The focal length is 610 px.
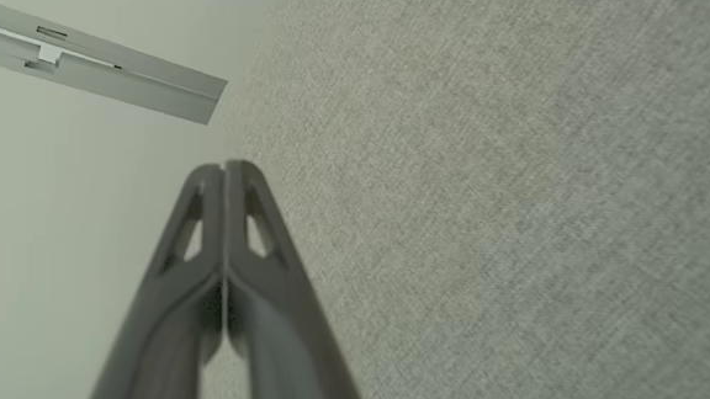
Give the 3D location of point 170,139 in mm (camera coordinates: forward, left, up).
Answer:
(793, 246, 78)

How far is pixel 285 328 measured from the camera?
0.071 m

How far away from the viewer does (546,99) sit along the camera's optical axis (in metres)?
0.190

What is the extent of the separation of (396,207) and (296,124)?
96 mm

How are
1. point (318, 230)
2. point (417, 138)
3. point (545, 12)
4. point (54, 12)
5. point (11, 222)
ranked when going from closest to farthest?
point (545, 12) → point (417, 138) → point (318, 230) → point (54, 12) → point (11, 222)

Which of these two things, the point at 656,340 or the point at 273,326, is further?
the point at 656,340

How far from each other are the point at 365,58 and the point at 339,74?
1.9 cm

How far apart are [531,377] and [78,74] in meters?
0.672

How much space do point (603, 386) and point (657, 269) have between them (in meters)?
0.030

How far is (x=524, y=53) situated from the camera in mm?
200

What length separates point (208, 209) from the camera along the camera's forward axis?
0.088 m

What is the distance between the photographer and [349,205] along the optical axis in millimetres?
252

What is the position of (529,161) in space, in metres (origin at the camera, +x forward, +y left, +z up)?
(0.190, -0.048, 0.011)

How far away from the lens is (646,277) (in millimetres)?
160

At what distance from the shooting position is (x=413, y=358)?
208 millimetres

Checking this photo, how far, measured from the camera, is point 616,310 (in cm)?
16.4

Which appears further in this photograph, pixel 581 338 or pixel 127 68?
pixel 127 68

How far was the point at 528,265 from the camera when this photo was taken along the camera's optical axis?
18.4 cm

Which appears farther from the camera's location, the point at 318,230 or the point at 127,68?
the point at 127,68

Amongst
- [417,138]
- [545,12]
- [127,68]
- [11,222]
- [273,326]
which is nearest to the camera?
[273,326]

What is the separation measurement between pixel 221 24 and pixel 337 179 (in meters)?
0.518

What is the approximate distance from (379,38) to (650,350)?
0.514ft

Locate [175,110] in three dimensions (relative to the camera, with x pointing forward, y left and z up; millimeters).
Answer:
(772, 233, 116)
